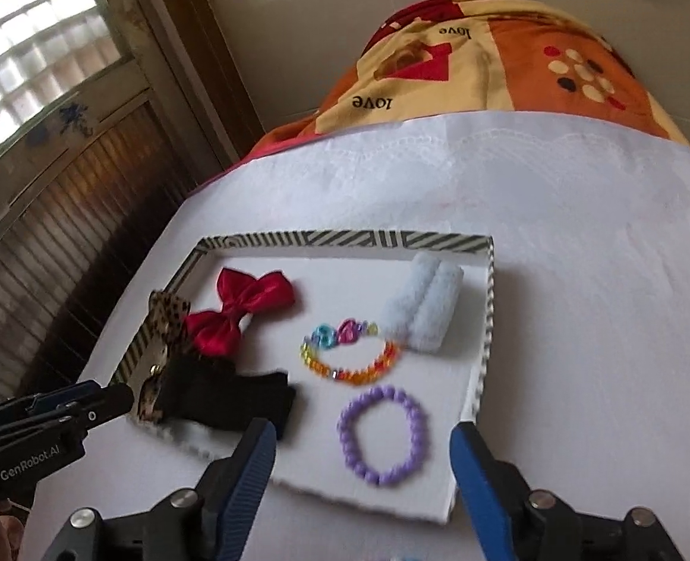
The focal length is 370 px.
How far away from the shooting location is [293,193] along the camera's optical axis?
437 millimetres

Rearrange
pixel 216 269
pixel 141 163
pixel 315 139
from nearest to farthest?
1. pixel 216 269
2. pixel 315 139
3. pixel 141 163

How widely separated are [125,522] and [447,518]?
0.158 m

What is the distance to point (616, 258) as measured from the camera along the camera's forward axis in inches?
10.81

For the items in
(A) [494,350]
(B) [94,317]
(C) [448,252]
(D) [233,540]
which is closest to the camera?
(D) [233,540]

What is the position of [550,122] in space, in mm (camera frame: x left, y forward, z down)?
(-231, 345, -193)

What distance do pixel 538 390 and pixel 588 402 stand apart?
40mm

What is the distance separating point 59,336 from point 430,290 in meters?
0.537

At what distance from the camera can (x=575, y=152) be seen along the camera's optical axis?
0.328 meters

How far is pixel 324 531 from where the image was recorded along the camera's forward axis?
0.637 ft

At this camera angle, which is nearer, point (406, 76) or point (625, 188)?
point (625, 188)

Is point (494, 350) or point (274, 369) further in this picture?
point (274, 369)

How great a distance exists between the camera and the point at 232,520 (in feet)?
0.228

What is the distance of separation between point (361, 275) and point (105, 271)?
456mm

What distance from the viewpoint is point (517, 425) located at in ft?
0.688

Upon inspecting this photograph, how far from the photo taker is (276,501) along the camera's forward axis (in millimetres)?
216

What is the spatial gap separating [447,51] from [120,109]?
0.551 metres

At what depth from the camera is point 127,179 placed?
0.553m

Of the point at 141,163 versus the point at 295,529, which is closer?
the point at 295,529

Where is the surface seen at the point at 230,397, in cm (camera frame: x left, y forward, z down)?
(8.5, 24.9, 8.4)

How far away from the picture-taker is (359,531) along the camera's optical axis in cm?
19.0

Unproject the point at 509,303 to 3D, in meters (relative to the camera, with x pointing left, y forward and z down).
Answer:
(-0.136, 0.279, 0.016)

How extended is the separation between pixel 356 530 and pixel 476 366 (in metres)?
0.141
